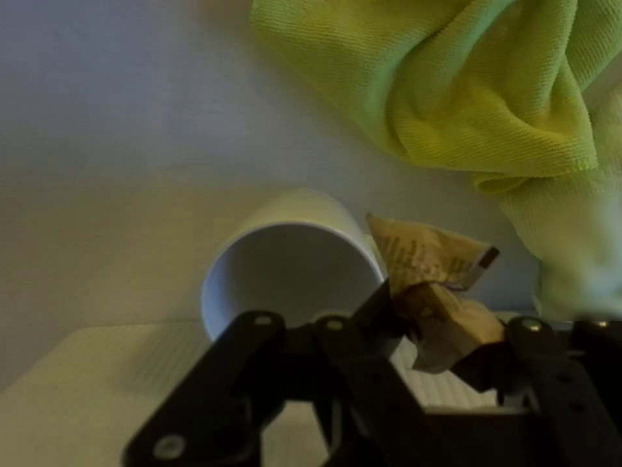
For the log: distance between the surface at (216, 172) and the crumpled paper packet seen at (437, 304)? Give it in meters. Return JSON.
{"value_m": 0.20}
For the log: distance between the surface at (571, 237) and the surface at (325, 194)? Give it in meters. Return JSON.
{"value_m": 0.14}
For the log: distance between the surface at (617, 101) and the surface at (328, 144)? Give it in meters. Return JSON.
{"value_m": 0.16}
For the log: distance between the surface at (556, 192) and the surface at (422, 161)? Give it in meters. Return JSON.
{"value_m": 0.07}
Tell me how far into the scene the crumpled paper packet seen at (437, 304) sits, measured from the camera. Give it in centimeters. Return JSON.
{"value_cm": 14}
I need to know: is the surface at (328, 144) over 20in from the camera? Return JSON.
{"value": false}
